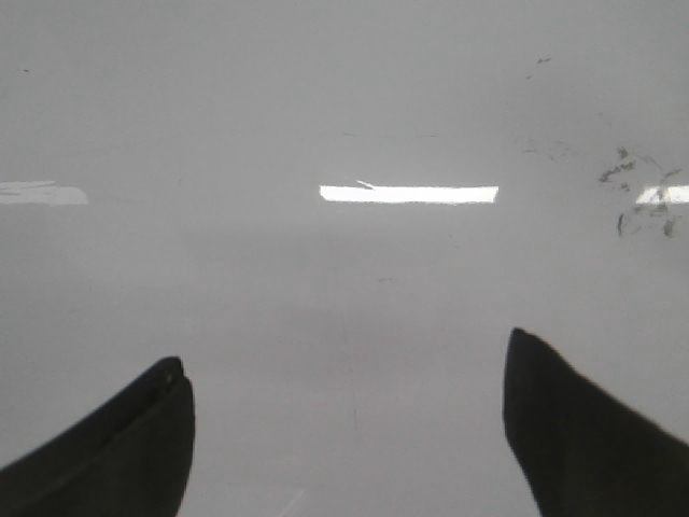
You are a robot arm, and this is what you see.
1. So how far away from us is point <164, 337> in this picture? I need it in cm. Return JSON.
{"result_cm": 37.1}
2. Quick check: how far is point <467, 98> from point <333, 214>? I need it in cm. Return JSON.
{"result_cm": 11.9}
3. need distance point <678, 220> to point <326, 187>
I need it in cm. Return JSON.
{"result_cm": 23.4}
4. What distance is point <467, 98> from the camera at? I need it in cm. Return JSON.
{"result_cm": 35.8}
5. Any idea how far point <39, 350> is from point <188, 181>? I need it in cm. Return JSON.
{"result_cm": 15.9}
6. Find the depth of point <333, 214>. I need it in cm. Return JSON.
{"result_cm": 36.4}
7. What's the range from the camera to point <39, 350>? I need it in cm. Return JSON.
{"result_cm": 37.6}
